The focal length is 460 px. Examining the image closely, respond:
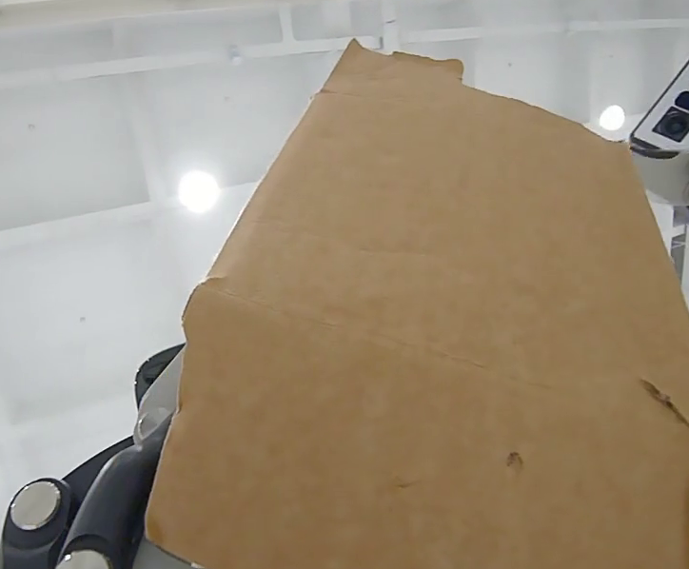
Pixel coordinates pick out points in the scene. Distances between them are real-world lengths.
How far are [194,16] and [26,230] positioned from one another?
79.73 inches

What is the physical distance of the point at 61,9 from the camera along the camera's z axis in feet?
8.684

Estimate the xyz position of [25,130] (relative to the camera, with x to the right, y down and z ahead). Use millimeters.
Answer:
(-2270, -1076, 2852)

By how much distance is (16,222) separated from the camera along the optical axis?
2.979m

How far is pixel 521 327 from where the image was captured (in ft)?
0.245

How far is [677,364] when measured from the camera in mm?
76

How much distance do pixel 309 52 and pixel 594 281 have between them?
3.954 m

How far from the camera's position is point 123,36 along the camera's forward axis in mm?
2977

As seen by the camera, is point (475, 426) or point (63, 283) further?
point (63, 283)

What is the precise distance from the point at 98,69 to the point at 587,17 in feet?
14.659

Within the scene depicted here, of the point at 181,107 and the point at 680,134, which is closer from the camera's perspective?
the point at 680,134

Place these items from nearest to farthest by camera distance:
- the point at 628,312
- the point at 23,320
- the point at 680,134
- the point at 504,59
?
the point at 628,312, the point at 680,134, the point at 23,320, the point at 504,59

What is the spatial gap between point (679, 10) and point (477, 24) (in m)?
2.512

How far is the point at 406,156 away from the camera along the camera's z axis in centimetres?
10.1

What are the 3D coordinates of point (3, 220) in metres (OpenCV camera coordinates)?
(-2.502, -0.454, 2.937)

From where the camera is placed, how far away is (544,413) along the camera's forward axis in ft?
0.219

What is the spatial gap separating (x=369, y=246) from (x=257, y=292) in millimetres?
23

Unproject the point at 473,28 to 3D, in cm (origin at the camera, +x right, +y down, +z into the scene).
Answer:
(108.3, -221.8, 405.1)

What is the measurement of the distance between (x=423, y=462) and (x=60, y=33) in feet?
12.477

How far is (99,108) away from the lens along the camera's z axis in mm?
3025

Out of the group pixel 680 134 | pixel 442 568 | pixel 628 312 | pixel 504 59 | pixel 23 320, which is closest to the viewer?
pixel 442 568

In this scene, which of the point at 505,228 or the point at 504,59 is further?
the point at 504,59

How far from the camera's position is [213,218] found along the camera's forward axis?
3.575 meters
